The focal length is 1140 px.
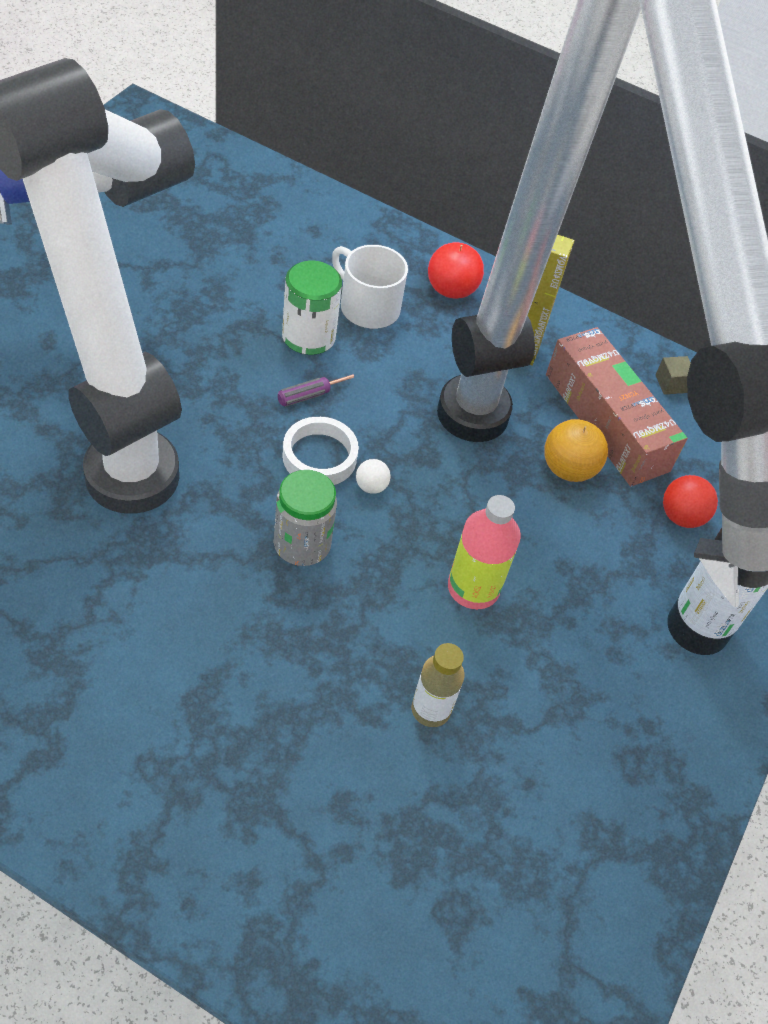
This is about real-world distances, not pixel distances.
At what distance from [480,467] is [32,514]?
56.0 centimetres

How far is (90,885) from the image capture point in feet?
3.659

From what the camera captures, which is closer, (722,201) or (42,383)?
(722,201)

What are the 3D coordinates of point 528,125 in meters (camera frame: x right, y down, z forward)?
(0.232, -0.621, 1.836)

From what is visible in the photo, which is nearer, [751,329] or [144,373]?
[751,329]

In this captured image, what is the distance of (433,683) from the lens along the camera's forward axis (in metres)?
1.187

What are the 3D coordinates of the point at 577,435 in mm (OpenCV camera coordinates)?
(243, -96, 1435)

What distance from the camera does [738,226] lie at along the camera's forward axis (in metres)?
0.860

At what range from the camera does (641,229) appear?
73.24 inches

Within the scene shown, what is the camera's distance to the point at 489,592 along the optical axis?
4.352 ft

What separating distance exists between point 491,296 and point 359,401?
0.272m

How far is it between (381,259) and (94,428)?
0.535 metres

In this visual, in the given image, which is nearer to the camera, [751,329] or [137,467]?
[751,329]

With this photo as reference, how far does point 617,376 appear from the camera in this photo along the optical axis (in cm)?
150.7

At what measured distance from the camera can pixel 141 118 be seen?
1.353 m

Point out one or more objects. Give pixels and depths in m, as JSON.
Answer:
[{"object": "bottle", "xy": [439, 686], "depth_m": 1.186}]

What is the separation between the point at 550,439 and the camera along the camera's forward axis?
145.4cm

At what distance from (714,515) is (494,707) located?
0.423 meters
